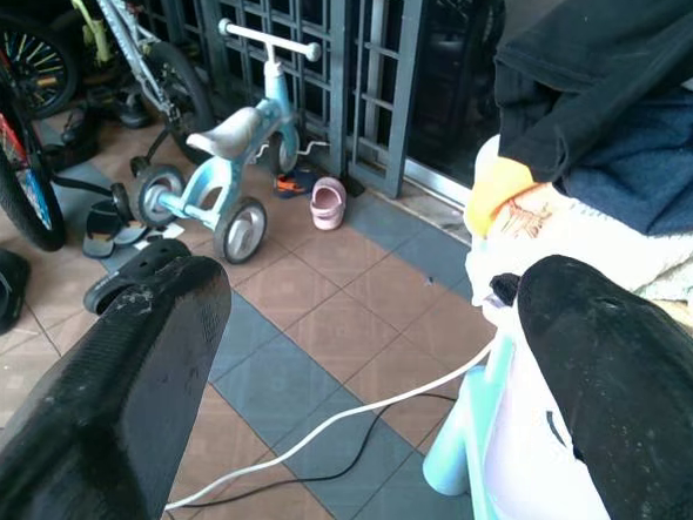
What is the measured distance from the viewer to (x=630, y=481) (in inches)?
2.65

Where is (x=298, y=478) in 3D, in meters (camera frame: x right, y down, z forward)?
(-0.086, 0.395, 0.869)

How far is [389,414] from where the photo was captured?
3.126ft

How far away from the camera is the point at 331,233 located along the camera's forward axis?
1.311 m

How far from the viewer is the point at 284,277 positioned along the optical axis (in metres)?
1.196

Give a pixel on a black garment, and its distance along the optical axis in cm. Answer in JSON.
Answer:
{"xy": [601, 71], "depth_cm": 26.6}

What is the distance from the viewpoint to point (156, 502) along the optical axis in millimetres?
71

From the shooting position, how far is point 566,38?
29.1 centimetres

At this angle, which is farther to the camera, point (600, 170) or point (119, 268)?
point (119, 268)

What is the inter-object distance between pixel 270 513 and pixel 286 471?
73 mm

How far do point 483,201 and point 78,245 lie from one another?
45.54 inches

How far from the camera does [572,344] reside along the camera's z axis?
0.081 meters

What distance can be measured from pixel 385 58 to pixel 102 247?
0.860 meters

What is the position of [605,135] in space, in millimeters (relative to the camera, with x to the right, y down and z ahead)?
(136, -66, 251)

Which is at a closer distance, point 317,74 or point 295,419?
point 295,419

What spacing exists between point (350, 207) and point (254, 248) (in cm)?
32.3

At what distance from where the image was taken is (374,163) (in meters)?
1.402

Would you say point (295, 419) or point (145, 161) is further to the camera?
point (145, 161)
